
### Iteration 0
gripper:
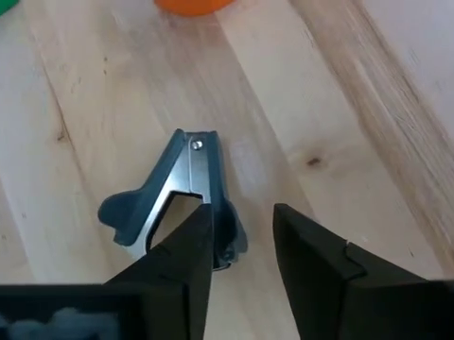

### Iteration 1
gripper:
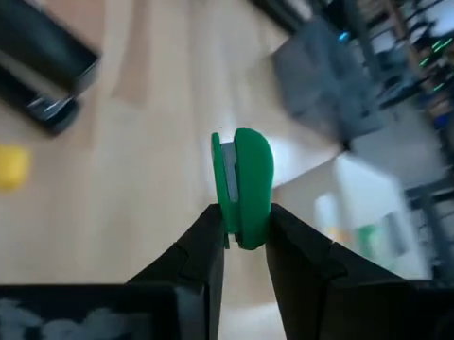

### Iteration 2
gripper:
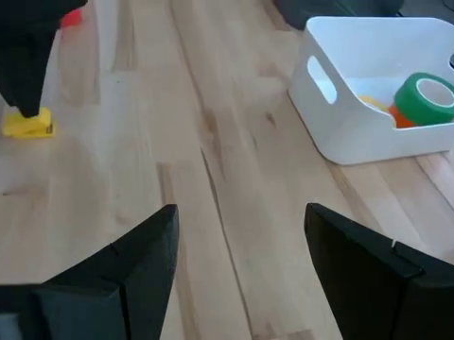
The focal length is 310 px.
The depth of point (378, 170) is 32 cm.
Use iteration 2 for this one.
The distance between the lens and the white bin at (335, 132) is 29 cm.
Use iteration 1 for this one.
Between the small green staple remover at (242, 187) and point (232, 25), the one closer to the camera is the small green staple remover at (242, 187).
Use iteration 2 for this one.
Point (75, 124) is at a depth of 29 cm.
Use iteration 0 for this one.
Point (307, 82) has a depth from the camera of 13 cm.
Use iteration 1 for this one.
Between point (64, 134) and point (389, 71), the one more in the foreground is point (64, 134).
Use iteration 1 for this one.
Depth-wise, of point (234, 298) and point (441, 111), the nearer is point (234, 298).
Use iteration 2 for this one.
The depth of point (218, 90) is 35 cm.
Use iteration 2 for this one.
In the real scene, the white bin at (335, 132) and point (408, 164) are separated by 11 cm, point to point.
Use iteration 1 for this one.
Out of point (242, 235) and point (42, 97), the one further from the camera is point (42, 97).
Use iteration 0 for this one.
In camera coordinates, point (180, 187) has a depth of 12 cm.
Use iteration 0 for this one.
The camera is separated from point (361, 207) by 12 cm.
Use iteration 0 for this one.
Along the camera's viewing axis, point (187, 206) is 14 cm out.
